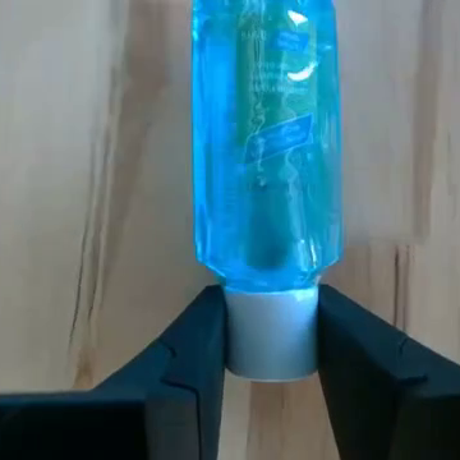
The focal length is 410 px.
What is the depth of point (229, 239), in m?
0.088
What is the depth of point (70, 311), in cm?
9.8
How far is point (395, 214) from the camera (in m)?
0.098
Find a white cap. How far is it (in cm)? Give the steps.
Position in the image: (270, 317)
Edges: (271, 292), (273, 380)
Span in pixels = √((273 - 271)² + (380 - 292)²) = 88 px
Actual span ≈ 1.9 cm
Distance = focal length · actual span / span in pixels = 410 · 1.9 / 88 = 8.9 cm
